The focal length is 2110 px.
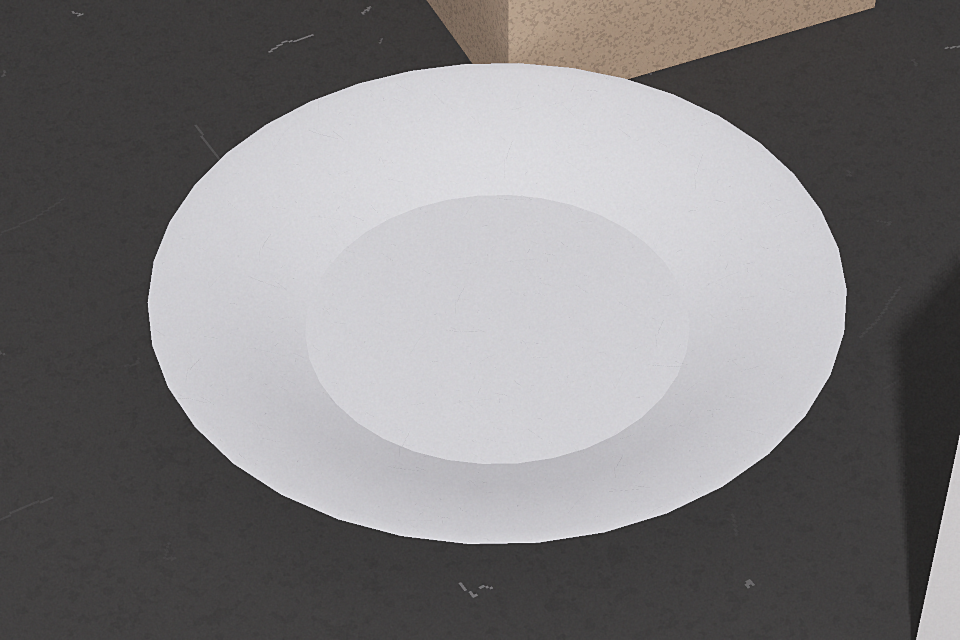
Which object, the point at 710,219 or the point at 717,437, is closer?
the point at 717,437

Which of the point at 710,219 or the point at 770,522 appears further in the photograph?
the point at 710,219

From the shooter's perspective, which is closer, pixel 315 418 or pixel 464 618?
pixel 464 618

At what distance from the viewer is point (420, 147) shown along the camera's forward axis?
553mm

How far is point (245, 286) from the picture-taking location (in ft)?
1.69

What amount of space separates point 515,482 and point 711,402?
0.05 meters

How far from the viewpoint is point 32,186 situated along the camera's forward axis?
0.56 metres

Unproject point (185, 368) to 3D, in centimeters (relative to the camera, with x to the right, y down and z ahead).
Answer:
(-6.8, 1.1, 48.6)

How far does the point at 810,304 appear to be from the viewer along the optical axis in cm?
50.0

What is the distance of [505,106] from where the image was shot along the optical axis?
0.56 meters

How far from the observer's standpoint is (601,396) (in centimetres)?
49.8

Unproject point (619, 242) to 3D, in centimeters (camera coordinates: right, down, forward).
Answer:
(3.6, -2.0, 53.6)

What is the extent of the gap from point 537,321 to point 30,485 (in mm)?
127

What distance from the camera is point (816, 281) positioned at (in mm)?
505

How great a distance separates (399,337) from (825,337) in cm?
10.3

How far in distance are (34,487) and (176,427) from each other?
1.41 inches

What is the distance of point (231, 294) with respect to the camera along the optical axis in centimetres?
51.2

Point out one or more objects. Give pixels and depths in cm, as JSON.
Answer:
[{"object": "plate", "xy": [497, 303], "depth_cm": 52.1}]
